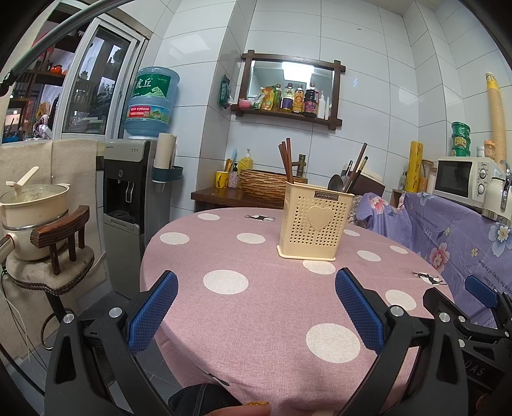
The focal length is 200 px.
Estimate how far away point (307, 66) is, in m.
1.112
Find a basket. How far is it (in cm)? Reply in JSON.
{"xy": [260, 184], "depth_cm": 95.2}
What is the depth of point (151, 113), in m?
0.770
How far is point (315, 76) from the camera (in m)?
1.133
